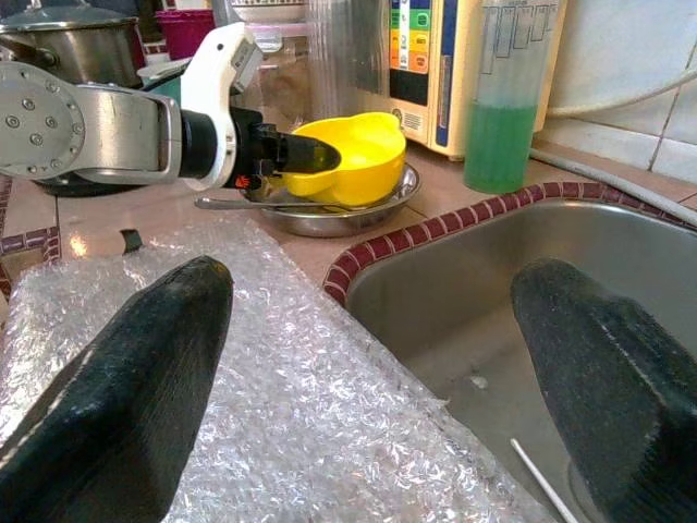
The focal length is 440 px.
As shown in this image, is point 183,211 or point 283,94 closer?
point 183,211

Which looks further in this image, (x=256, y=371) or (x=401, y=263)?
(x=401, y=263)

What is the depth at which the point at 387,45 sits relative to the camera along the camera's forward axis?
48.4 cm

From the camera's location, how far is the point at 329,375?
19.8 centimetres

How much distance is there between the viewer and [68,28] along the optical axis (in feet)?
1.758

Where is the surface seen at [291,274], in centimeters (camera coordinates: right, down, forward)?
(-3.5, 1.1, 27.8)

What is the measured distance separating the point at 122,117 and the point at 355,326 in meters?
0.179

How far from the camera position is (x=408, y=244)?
1.195 feet

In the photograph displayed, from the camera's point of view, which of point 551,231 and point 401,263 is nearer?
point 401,263

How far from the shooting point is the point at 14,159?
22.3cm

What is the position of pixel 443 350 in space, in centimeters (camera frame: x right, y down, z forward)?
(9.6, 9.2, 43.2)

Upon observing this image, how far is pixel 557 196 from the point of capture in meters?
0.434

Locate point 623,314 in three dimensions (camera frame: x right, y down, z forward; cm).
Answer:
(4.4, 0.9, 6.9)

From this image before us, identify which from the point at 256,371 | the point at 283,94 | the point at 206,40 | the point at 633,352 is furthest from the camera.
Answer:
the point at 283,94

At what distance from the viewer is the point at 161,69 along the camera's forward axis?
1.896 ft

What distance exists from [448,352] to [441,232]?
128 mm

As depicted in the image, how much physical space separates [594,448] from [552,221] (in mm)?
403

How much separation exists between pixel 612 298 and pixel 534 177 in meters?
0.417

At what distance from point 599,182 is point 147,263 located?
1.379 ft

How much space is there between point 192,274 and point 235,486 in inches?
4.04

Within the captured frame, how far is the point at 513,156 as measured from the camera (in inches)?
15.89

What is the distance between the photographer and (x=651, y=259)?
1.297 ft

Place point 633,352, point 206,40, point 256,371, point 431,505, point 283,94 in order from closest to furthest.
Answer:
point 633,352 < point 431,505 < point 256,371 < point 206,40 < point 283,94
